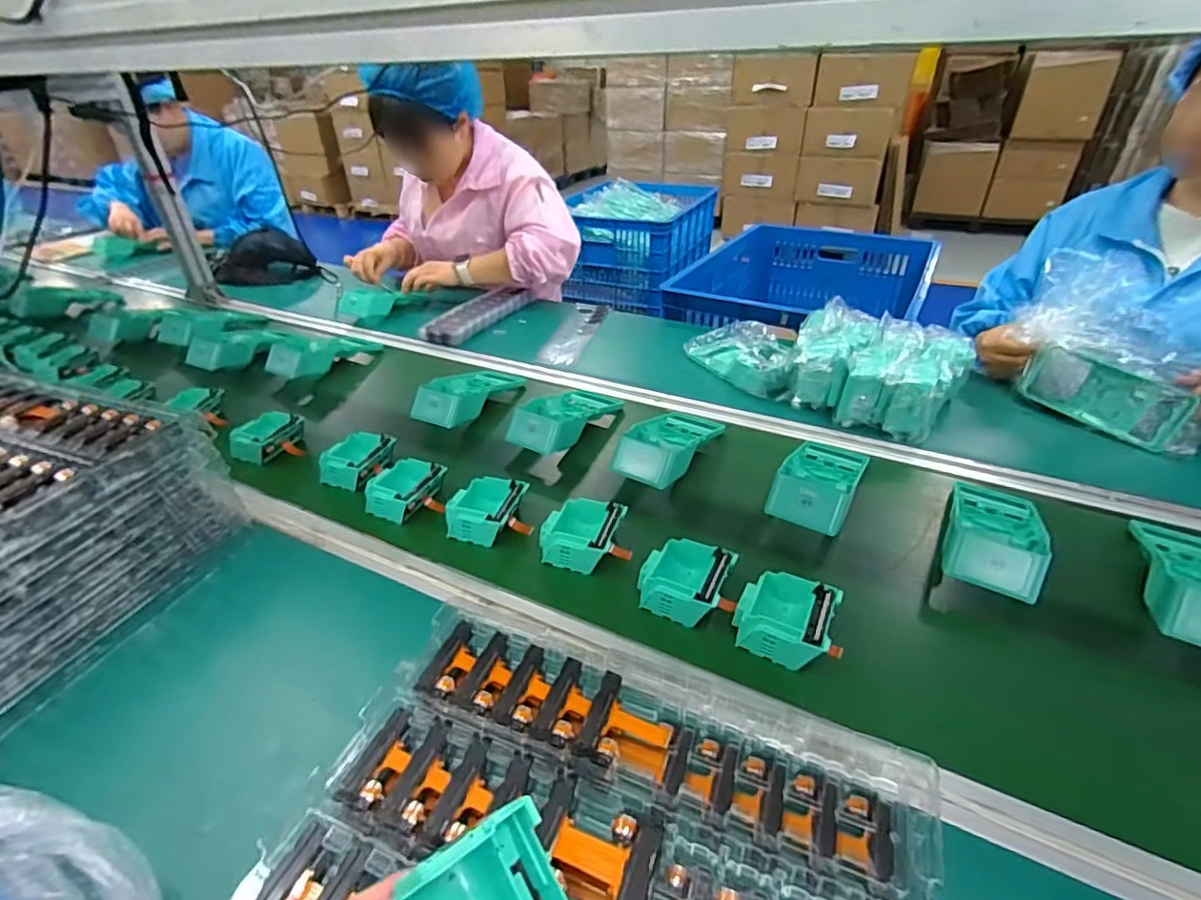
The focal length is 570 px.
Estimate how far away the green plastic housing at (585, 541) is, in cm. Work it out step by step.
Edge pixels: (540, 552), (631, 553)
True size ≈ 9.6 cm
Size in the image = √((631 - 540)² + (553 - 552)²) = 91 px
Distance from the camera = focal length · true size / size in the image = 570 · 9.6 / 91 = 60.1 cm
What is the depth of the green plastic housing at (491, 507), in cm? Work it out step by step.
Edge pixels: (444, 510), (517, 510)
True size ≈ 8.2 cm
Size in the image = 517 - 444 = 73 px
Distance from the camera = focal length · true size / size in the image = 570 · 8.2 / 73 = 64.0 cm
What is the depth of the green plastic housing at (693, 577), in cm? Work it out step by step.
Edge pixels: (697, 541), (666, 618)
True size ≈ 8.0 cm
Size in the image = √((697 - 666)² + (618 - 541)²) = 83 px
Distance from the camera = focal length · true size / size in the image = 570 · 8.0 / 83 = 54.9 cm
